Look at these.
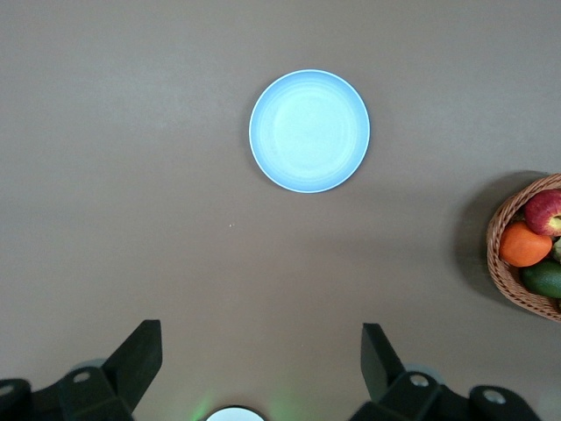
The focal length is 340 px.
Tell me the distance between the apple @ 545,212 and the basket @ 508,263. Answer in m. 0.127 m.
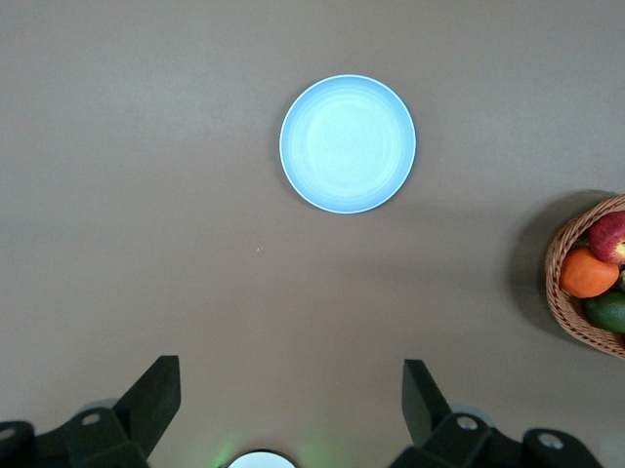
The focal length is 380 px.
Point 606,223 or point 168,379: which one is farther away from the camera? Point 606,223.
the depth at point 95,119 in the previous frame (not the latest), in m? 0.579 m.
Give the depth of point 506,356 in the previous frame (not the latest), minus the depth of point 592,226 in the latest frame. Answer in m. 0.135 m.
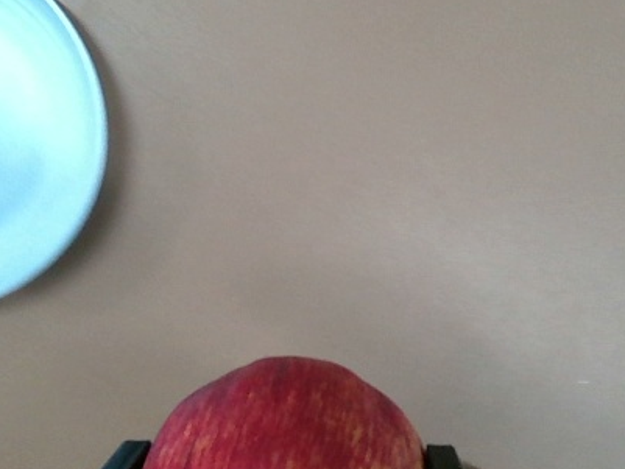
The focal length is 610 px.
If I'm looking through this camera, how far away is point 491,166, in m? 0.380 m.
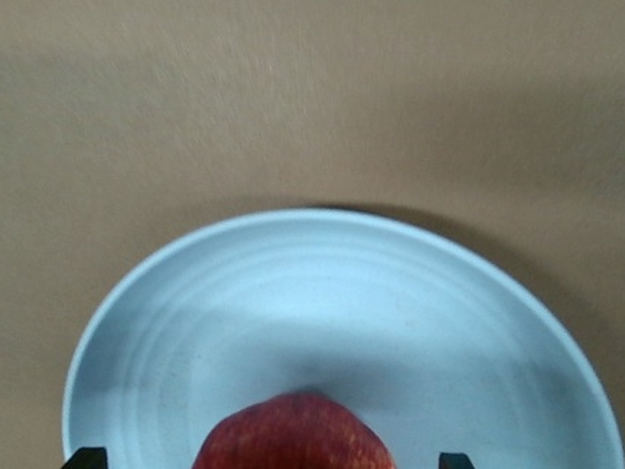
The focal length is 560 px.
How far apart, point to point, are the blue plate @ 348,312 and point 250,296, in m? 0.036 m.
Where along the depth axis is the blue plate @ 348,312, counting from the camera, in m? 0.195 m.
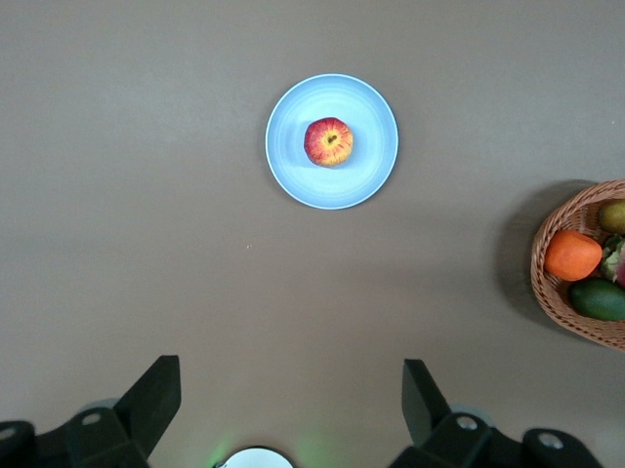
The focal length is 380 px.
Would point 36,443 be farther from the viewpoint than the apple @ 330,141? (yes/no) No.
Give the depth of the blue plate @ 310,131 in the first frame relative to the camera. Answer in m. 0.576 m.
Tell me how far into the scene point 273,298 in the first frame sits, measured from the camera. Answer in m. 0.650 m.
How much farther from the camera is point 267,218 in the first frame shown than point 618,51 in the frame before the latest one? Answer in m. 0.446 m.
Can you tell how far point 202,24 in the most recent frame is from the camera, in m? 0.557 m.
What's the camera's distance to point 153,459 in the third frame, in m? 0.131 m.
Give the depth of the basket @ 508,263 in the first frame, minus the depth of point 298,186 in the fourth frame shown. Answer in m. 0.404 m.
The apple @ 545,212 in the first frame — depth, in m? 0.512 m.
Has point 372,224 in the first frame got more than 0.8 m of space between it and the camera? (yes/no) No.
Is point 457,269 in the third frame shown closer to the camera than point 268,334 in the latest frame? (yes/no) Yes.
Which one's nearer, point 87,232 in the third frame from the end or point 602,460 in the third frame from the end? Point 87,232 in the third frame from the end.
